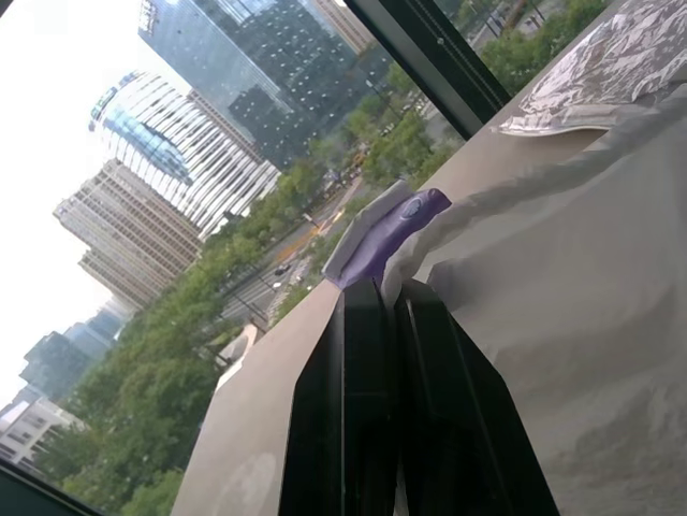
[request] I need to know which is nearer the camera, the point at x=442, y=33 or the point at x=448, y=112.
[reply] the point at x=442, y=33
[request] How do the point at x=636, y=441 and the point at x=429, y=372 compare, which is closer to the camera?
[reply] the point at x=429, y=372
[request] Is the point at x=490, y=399 nearer to the point the photo was taken from than the point at x=644, y=343?
[reply] yes
[request] what is distance of the point at x=596, y=61 to the camera
[reply] 15.8 inches
